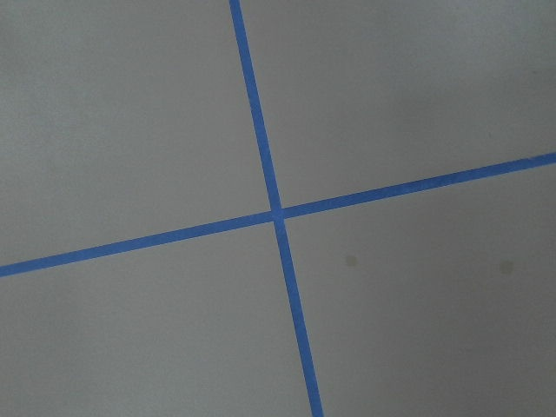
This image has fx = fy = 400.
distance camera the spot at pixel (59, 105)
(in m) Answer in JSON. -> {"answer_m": 0.389}
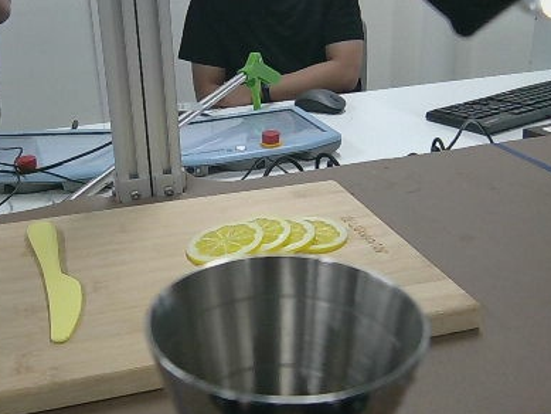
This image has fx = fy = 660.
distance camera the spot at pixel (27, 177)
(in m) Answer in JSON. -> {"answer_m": 0.923}
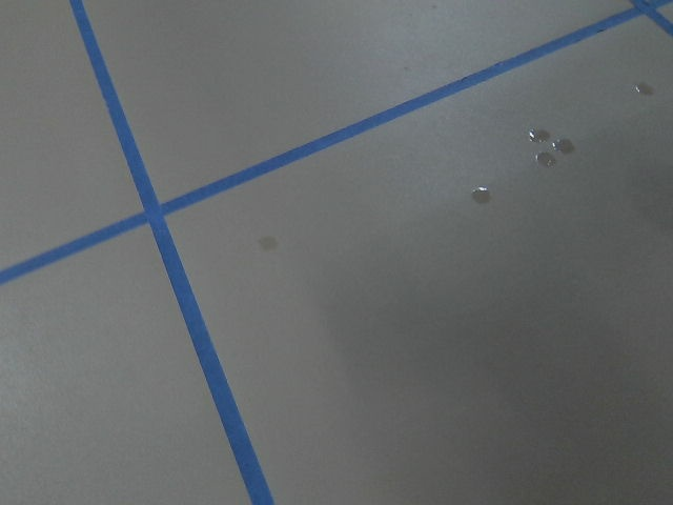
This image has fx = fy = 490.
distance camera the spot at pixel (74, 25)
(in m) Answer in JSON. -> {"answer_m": 0.405}
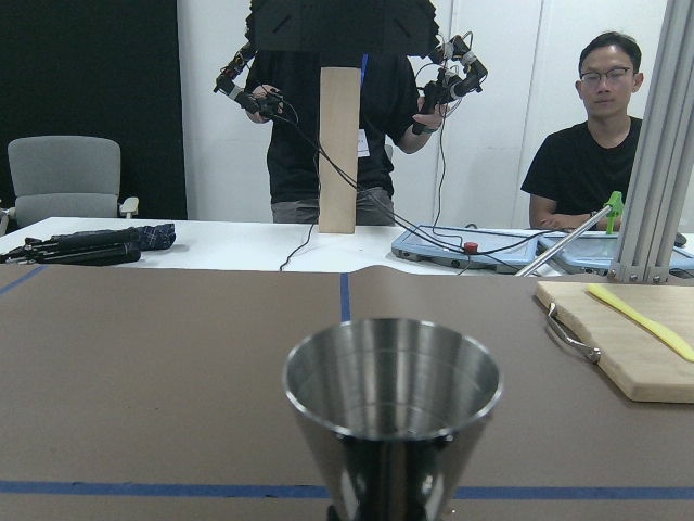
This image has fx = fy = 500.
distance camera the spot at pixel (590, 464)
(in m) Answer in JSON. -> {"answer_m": 0.336}
